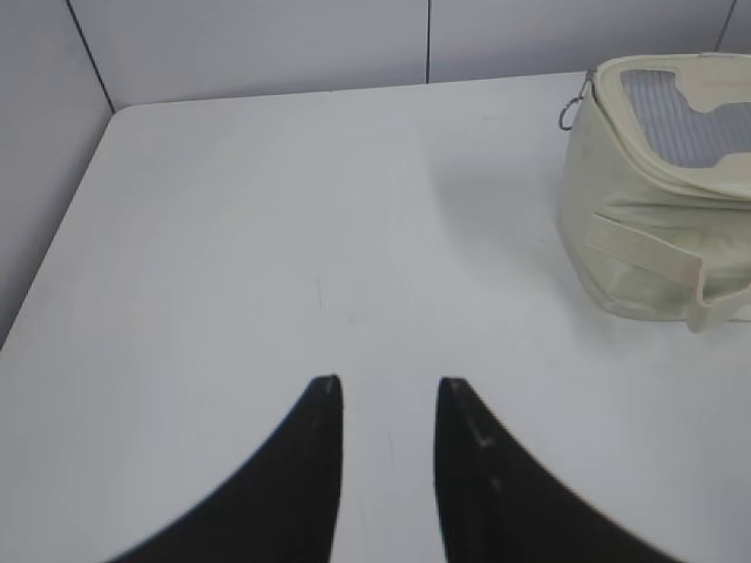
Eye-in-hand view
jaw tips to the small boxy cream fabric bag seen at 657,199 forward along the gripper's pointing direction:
25.4 cm
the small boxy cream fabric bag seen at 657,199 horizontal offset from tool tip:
17.3 cm right
